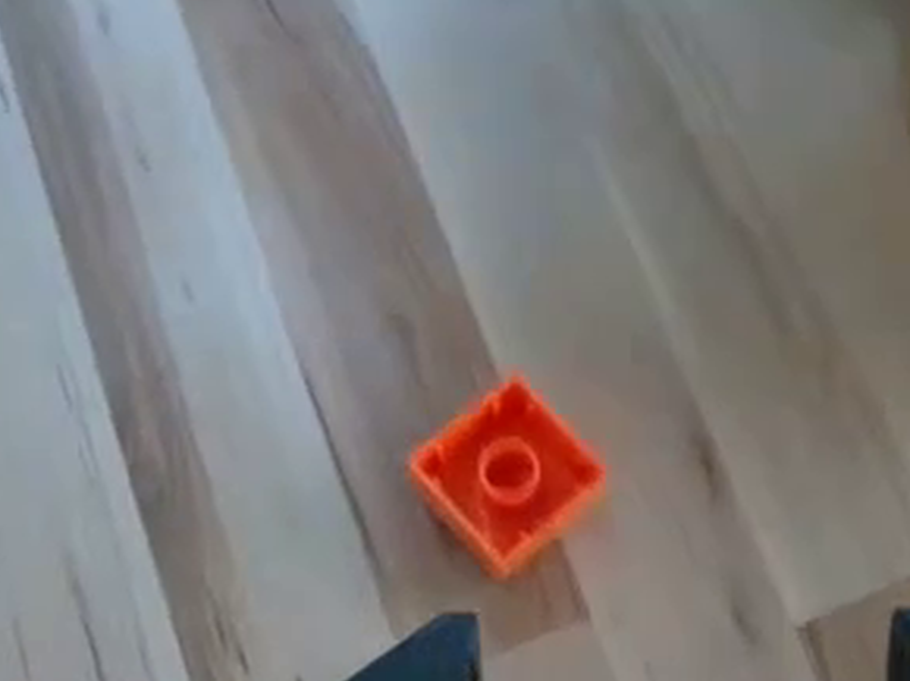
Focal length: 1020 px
The width of the red-orange block is 3.4 cm.
The red-orange block lies at roughly 22.4 cm from the camera.
